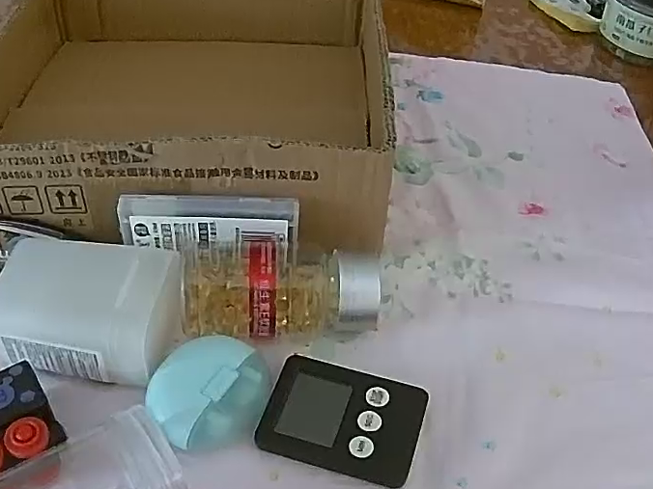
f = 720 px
Input: Seen from the camera, is the motion left or right when the hand shifts sideways from where the black timer is to where the white bottle at [83, 312] is?
Output: Left
Input: Slicing the image top to bottom at a point between the black timer and the white bottle at [83, 312], would the white bottle at [83, 312] be in the right or left half?
Output: Left
